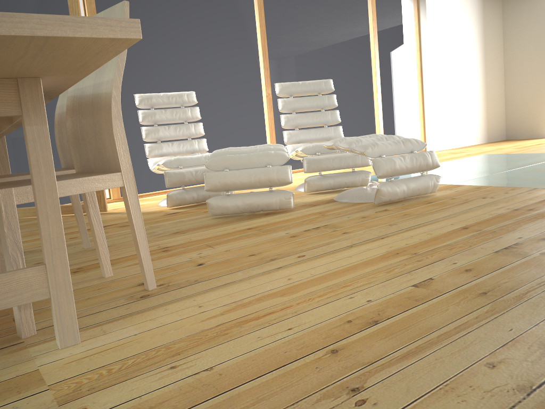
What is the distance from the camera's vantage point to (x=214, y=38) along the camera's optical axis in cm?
501

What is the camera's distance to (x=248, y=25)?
5246 millimetres

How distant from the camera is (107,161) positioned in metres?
1.66

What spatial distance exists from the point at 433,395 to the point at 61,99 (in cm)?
216

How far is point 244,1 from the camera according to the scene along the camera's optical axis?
17.1 ft

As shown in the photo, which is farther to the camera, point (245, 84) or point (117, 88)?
point (245, 84)

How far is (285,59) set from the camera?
5.57 m

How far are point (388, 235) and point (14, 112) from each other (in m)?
1.61

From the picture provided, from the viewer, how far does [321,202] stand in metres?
3.34

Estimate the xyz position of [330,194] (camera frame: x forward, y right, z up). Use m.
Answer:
(3.66, 0.45, -0.03)

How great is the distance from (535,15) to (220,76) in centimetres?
567

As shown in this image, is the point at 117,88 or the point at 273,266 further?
the point at 273,266

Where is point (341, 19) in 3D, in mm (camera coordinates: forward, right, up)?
(6068, 887, 2190)

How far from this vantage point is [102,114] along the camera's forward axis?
1.63 metres

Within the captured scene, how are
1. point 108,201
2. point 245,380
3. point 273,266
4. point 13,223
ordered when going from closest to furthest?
point 245,380 → point 13,223 → point 273,266 → point 108,201

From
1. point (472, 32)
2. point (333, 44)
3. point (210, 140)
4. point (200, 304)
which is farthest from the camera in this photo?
point (472, 32)

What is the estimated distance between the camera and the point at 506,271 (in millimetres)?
1557

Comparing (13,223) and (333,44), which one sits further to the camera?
(333,44)

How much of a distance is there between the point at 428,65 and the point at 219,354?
21.8 feet

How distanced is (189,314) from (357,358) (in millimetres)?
578

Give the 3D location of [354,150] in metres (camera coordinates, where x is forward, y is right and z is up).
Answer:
(3.06, 0.53, 0.26)

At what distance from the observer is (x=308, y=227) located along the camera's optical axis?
8.35 ft

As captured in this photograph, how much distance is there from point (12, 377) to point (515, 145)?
720 cm
